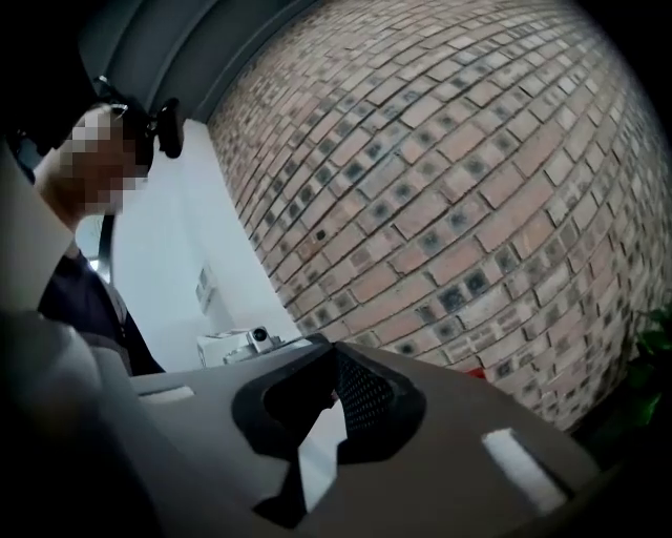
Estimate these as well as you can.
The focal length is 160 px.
[request] Using depth, how far is the spot at x=355, y=252 from the spot at x=311, y=257?
[reply] 5 inches
[request] How far does the spot at x=281, y=309 sit from the spot at x=234, y=169?
[reply] 27 inches
[request] What's the camera's distance to the spot at x=281, y=309?
[reply] 21 inches
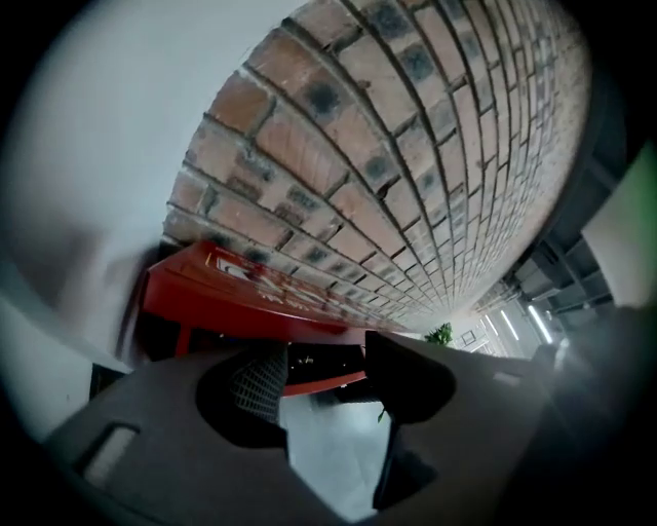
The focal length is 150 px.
[request] Using depth, how far is the spot at x=332, y=161 from the spot at x=461, y=219?
[reply] 15 inches
[request] How far does the spot at x=277, y=176 sit from the spot at x=200, y=218?
[reply] 5 inches
[request] What's the camera's distance to the spot at x=412, y=243?
[reply] 14 inches
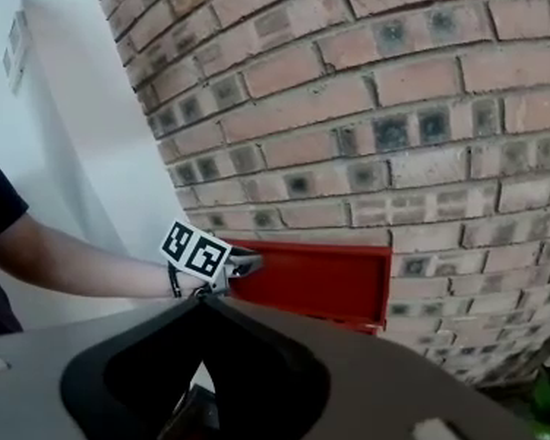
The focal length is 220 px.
[request] Using depth, how far is the spot at x=130, y=120 from the spot at x=397, y=290?
[reply] 26 inches
[request] How far does the spot at x=155, y=243 sit from the spot at x=171, y=157?
[reply] 8 inches
[request] What's the camera's distance to the spot at x=397, y=290?
[reply] 18 inches
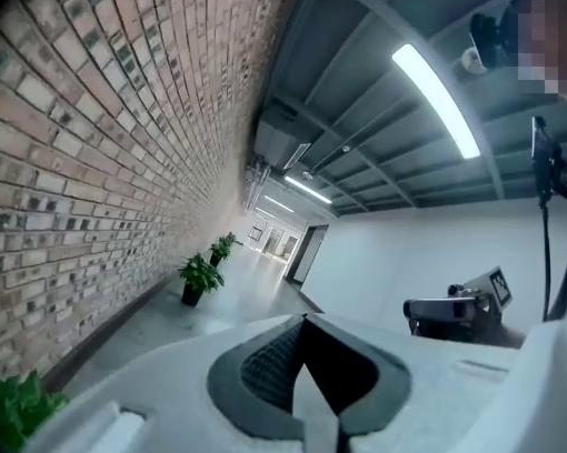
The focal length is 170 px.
[request] Using depth, how far is the spot at x=386, y=161 from the spot at x=446, y=301?
[reply] 100 inches
[request] How far does the spot at x=307, y=285 sit from the spot at x=278, y=269?
[reply] 37 inches
[request] What's the camera's distance to the spot at x=446, y=301?
[reply] 6 inches
